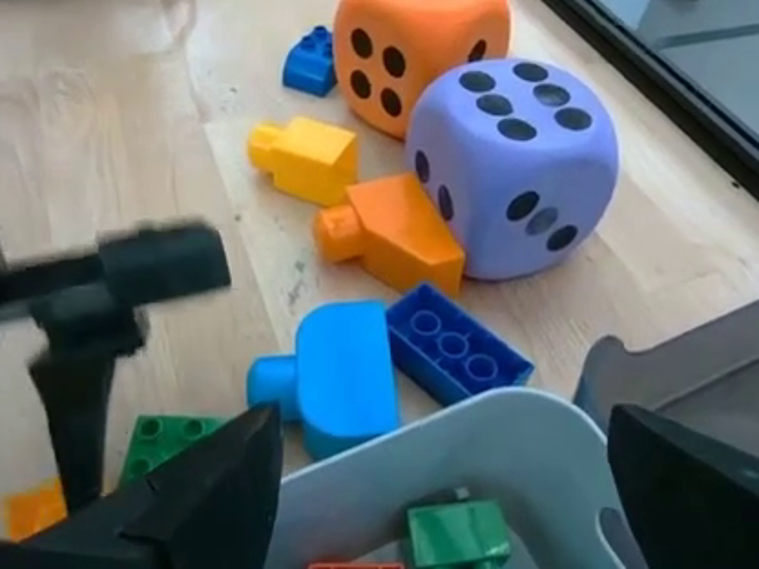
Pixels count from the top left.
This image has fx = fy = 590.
If two balls were rolled at equal speed straight from the camera, one to the green block located at (460, 549) and one to the plastic block located at (384, 230), which object would be hit first, the plastic block located at (384, 230) or the green block located at (460, 549)?
a) the plastic block
b) the green block
b
Relative to the green block located at (460, 549), does the plastic block located at (384, 230) belong to the background or the foreground of the shot?
a) the foreground
b) the background
b
